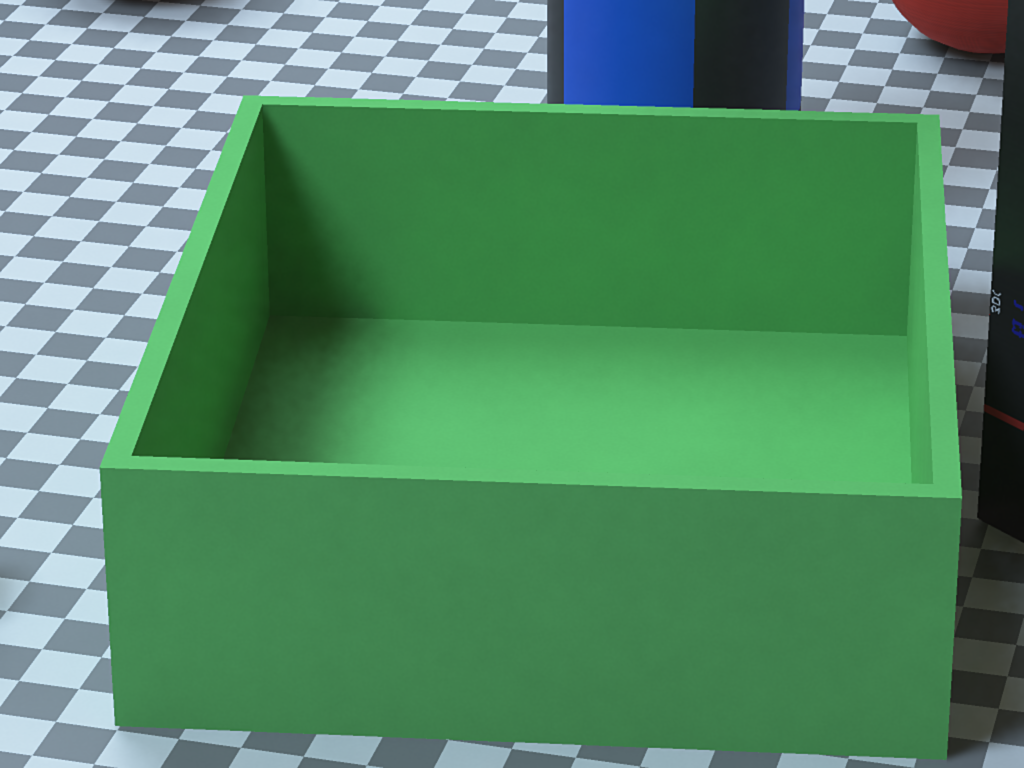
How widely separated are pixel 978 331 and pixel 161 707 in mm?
272

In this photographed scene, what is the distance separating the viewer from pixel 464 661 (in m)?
0.77

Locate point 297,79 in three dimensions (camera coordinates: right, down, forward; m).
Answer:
(-0.064, -0.091, 1.106)

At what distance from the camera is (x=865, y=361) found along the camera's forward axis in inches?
36.51

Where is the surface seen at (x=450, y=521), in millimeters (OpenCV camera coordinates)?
(-12, 28, 751)

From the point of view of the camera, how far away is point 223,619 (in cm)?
76.6

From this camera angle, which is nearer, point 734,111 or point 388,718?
point 388,718

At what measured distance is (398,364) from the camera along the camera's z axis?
926mm

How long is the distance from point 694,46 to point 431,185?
7.8 cm

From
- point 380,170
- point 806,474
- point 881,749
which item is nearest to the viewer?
point 881,749

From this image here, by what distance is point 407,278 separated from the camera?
94.4cm

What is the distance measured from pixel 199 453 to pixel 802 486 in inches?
6.48

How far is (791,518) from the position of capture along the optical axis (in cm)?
74.4

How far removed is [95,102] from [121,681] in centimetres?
35.0

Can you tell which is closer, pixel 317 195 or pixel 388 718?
pixel 388 718

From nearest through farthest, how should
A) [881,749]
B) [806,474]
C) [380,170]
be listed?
[881,749] < [806,474] < [380,170]

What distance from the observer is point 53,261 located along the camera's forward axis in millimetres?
990

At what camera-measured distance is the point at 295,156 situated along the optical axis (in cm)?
93.2

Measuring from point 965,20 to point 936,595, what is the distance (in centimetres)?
38.1

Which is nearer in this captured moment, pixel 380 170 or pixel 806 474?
pixel 806 474

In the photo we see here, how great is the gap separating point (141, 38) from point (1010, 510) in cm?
39.1

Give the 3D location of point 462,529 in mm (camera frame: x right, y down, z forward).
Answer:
(-10, 30, 752)

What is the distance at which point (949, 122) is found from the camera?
1.07m
